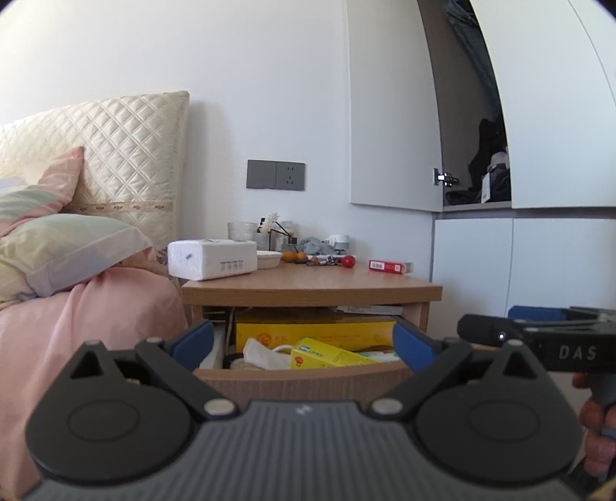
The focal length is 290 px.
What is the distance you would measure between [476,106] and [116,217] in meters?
1.318

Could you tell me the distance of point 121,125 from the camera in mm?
581

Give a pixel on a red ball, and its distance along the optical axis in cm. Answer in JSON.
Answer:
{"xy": [348, 261], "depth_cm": 64.1}

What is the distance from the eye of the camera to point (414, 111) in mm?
854

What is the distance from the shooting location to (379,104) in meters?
0.829

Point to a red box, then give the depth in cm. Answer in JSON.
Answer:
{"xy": [389, 265], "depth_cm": 57.4}

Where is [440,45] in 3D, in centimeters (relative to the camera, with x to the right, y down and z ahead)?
(56.4, -88.4, 85.0)

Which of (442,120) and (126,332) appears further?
(442,120)

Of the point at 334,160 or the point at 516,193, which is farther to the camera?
the point at 334,160

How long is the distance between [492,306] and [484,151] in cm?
60.0

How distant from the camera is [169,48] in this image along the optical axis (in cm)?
68.6

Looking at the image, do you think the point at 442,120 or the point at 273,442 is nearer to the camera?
the point at 273,442

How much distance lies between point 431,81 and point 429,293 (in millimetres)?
887

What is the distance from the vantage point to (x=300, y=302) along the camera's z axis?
385 mm

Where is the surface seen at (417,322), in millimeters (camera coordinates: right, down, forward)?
(182, 108, 431)

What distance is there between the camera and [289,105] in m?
0.797

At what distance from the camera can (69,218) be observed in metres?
0.353

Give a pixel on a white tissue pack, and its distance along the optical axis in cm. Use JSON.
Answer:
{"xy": [214, 259], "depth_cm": 41.2}

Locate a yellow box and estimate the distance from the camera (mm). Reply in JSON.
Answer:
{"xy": [327, 356], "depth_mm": 330}

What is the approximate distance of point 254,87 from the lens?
76.9cm

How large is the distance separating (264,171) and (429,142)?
1.887 feet
